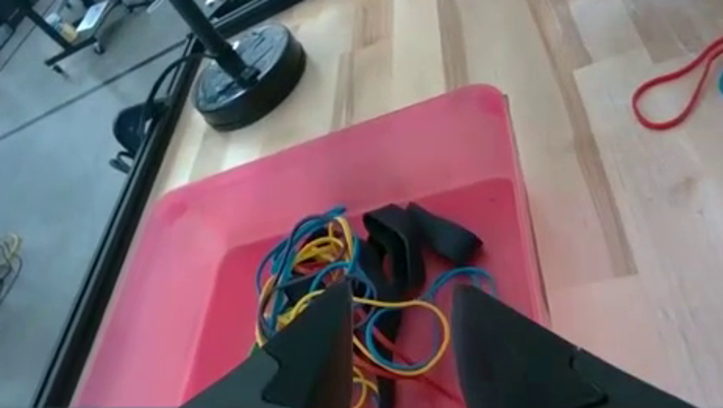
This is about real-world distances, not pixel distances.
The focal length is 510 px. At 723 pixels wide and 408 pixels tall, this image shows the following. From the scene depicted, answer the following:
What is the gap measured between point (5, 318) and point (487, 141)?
2635 mm

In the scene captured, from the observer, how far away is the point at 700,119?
271mm

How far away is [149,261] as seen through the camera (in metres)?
0.339

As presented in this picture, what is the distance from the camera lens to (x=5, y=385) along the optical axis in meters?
1.946

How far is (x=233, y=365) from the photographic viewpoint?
325mm

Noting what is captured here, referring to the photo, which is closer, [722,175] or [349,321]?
[349,321]

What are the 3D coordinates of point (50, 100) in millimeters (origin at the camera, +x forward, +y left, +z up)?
(3701, 2293, 759)

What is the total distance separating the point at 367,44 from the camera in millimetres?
477

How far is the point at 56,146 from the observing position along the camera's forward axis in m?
3.146

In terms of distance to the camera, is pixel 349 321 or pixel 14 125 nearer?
pixel 349 321

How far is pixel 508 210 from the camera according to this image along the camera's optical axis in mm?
294

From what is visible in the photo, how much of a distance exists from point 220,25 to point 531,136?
17.85 inches

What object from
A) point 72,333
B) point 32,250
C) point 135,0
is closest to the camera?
point 72,333

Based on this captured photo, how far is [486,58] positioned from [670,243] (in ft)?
0.654

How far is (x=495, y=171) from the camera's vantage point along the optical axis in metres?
0.308

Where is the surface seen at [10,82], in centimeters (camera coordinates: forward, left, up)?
(455.1, 319.3, 110.6)

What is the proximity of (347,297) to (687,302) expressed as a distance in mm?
194
